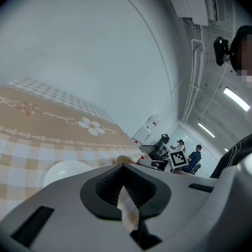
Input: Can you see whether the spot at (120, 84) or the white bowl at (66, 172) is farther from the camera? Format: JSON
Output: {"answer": "spot at (120, 84)"}
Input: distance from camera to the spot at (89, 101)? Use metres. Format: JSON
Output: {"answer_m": 0.841}
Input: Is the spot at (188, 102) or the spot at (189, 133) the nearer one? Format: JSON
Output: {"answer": "spot at (188, 102)"}
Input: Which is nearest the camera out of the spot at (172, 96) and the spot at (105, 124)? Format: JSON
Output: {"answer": "spot at (105, 124)"}
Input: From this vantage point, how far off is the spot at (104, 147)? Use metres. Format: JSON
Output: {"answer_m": 0.352}
